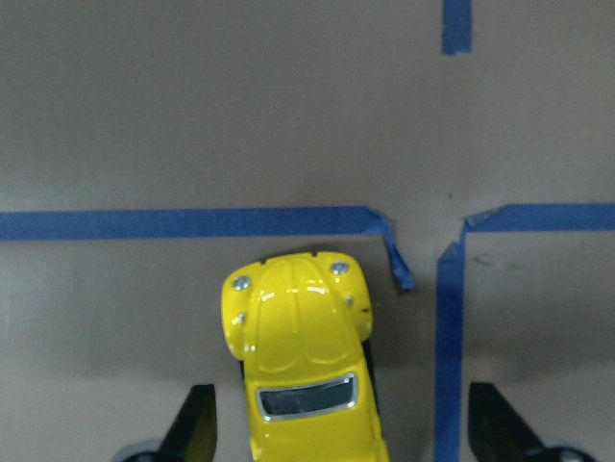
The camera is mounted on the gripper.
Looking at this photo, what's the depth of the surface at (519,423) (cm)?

12.0 cm

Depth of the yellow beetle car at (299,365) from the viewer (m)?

0.136 m

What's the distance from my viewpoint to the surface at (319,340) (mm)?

138 mm

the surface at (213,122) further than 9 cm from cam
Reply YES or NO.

YES

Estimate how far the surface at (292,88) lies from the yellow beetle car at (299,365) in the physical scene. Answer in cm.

9.2 cm

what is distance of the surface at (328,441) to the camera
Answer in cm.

13.1 cm

